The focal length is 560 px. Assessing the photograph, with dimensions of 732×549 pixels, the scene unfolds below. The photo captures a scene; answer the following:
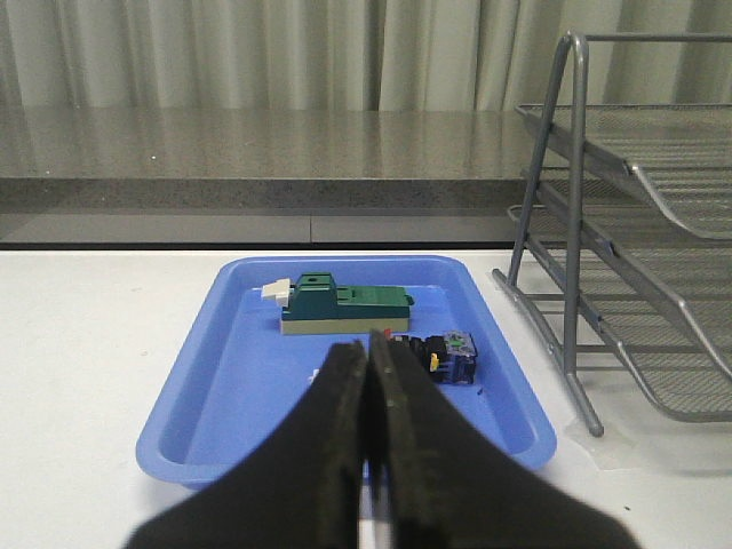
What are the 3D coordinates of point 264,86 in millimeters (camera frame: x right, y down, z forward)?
(-223, -356, 1233)

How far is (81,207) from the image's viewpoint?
2.317 ft

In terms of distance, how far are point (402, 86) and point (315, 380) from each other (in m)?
1.190

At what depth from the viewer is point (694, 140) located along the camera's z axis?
59.5 cm

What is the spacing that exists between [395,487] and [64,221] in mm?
754

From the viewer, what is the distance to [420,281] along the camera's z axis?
0.631m

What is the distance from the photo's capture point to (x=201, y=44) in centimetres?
119.4

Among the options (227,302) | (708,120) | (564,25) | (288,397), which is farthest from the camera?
(564,25)

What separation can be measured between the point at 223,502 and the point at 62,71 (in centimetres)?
136.5

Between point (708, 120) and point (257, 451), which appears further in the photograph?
point (708, 120)

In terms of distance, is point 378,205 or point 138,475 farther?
point 378,205

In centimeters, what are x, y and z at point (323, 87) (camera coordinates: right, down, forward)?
(-9.6, -35.5, 123.4)

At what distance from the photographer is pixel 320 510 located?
0.061 m

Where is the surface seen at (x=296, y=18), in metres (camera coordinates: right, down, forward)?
(-0.141, -0.463, 1.134)

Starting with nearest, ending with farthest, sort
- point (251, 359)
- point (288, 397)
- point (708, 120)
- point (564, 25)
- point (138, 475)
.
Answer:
point (138, 475), point (288, 397), point (251, 359), point (708, 120), point (564, 25)

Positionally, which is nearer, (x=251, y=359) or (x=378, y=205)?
(x=251, y=359)

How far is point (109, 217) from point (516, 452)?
57.2cm

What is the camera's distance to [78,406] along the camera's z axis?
0.434 metres

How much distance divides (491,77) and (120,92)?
79.6 cm

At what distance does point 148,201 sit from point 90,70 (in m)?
0.638

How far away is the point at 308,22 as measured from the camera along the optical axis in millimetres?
1150

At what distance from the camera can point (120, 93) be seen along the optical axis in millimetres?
1219

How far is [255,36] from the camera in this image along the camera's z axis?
1178mm
